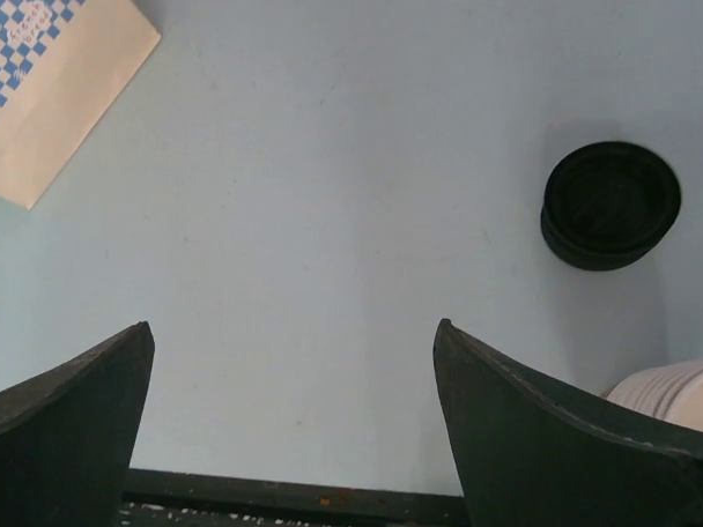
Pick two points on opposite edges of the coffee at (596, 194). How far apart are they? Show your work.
Actual span ≈ 9.1 cm
Edge pixels: (562, 160), (651, 249)
Span in pixels = √((651 - 562)² + (249 - 160)²) = 126 px
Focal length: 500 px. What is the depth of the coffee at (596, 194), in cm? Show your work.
Depth = focal length × actual span / span in pixels = 500 × 9.1 / 126 = 36.1 cm
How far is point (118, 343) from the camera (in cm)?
12.3
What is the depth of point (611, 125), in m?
0.450
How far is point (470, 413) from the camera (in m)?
0.119
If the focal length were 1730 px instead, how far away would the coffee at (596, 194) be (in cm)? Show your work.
Depth = focal length × actual span / span in pixels = 1730 × 9.1 / 126 = 124.9 cm
